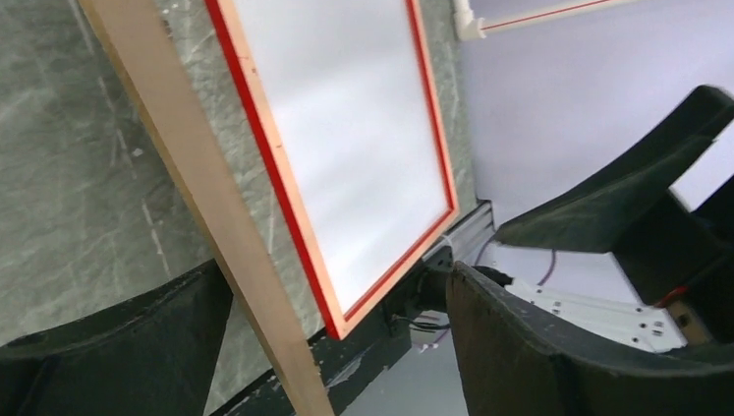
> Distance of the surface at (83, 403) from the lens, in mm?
~65 millimetres
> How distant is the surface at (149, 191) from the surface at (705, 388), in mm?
~375 millimetres
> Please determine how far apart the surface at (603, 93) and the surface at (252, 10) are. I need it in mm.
~558 millimetres
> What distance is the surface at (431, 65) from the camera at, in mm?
~685 millimetres
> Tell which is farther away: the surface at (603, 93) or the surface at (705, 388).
The surface at (603, 93)
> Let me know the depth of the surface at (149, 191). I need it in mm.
~349 millimetres
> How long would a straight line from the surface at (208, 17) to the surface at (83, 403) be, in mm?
~390 millimetres
